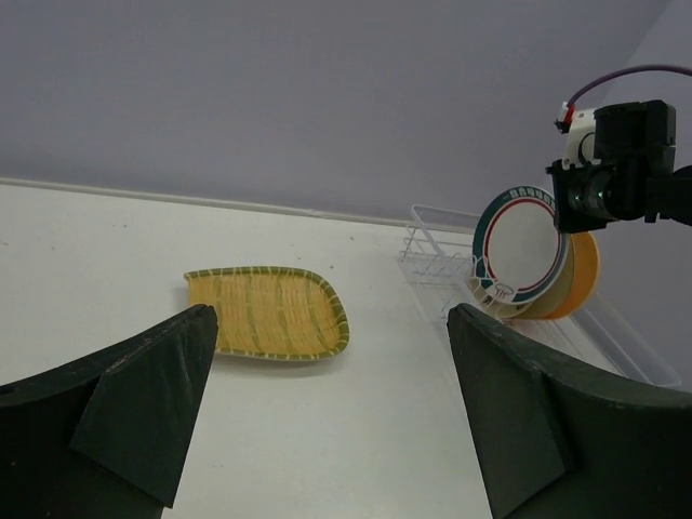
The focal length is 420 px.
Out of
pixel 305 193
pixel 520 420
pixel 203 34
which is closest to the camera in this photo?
pixel 520 420

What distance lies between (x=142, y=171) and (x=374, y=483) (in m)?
0.595

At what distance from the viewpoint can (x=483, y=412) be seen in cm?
11.5

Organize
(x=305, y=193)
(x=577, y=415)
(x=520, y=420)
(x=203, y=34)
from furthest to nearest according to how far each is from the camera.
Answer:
(x=305, y=193) → (x=203, y=34) → (x=520, y=420) → (x=577, y=415)

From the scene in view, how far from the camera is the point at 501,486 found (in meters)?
0.103

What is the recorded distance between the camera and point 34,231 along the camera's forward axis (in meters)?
0.552

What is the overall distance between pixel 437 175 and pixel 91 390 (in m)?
0.890

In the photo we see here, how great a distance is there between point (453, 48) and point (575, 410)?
779mm

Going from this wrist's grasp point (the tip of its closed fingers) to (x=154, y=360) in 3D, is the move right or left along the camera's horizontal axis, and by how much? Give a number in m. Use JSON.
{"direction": "left", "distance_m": 0.042}

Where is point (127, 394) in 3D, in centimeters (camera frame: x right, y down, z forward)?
(-4.8, 2.8, 9.1)

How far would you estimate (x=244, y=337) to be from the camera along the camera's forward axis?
0.522m

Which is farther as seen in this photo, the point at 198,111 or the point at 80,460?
the point at 198,111

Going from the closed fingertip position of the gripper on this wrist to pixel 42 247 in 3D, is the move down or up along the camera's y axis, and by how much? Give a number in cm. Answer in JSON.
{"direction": "up", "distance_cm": 4.0}

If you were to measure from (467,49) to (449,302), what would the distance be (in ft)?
1.460

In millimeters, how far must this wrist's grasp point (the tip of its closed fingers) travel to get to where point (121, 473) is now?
79

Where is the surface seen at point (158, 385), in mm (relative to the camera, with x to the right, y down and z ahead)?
(-48, 30, 106)

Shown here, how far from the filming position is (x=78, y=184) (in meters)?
0.677

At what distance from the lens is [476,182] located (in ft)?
3.139

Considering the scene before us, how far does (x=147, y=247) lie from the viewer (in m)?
0.603

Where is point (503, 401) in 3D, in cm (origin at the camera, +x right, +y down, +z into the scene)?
(3.7, 3.2, 10.0)

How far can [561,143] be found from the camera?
3.133 feet

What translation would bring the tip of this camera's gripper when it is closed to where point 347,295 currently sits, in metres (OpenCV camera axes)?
(0.004, 0.032, 0.528)

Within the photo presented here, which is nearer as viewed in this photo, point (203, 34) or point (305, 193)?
point (203, 34)

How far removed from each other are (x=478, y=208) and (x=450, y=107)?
296 millimetres

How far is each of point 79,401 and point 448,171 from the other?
0.901m

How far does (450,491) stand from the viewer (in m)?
0.475

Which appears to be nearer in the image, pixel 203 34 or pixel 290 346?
pixel 290 346
